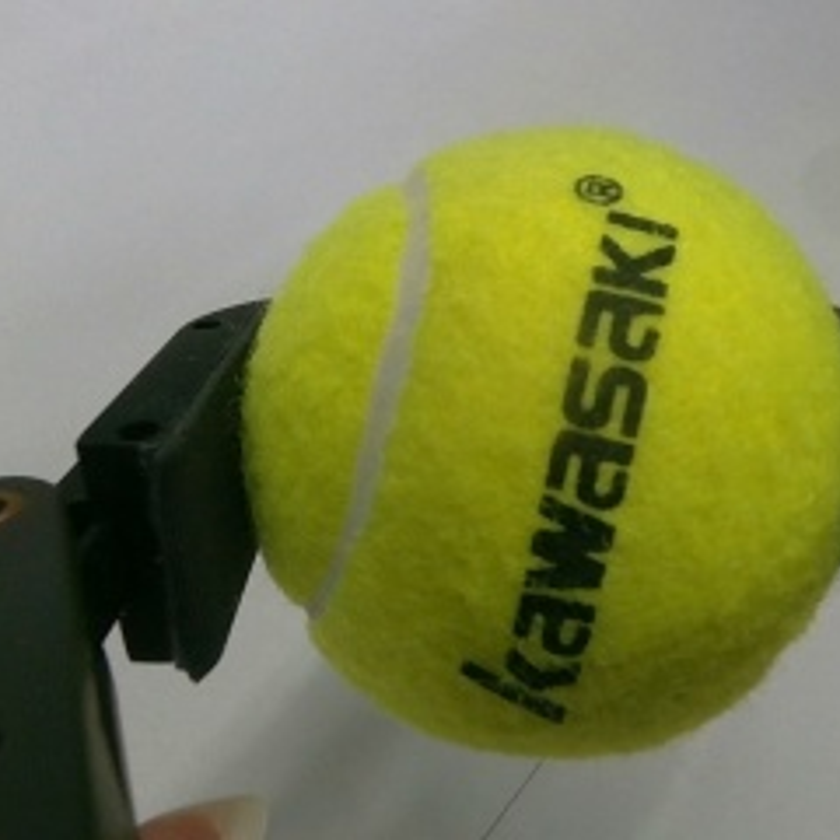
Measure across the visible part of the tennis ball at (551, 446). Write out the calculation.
Real span: about 6.6 cm
Endpoints: (551, 131), (551, 754)
Apparent span = 754 - 131 = 623 px
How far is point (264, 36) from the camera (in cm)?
23.9
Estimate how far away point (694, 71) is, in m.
0.281
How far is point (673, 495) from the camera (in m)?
0.069
